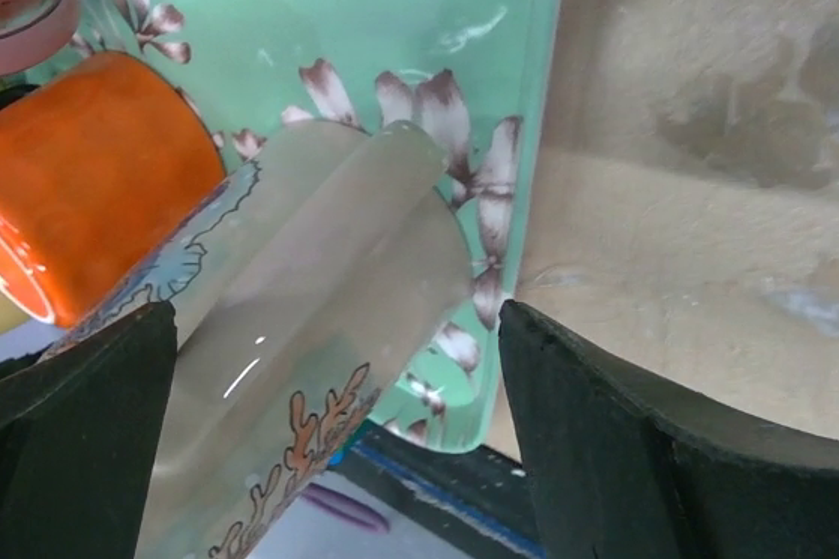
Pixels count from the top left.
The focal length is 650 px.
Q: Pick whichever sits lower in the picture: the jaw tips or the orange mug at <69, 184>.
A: the jaw tips
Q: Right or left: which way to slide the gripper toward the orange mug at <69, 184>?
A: left
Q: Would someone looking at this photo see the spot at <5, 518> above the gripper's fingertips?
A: no
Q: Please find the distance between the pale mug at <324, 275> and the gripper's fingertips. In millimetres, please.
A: 27
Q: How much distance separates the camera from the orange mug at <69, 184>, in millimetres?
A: 230
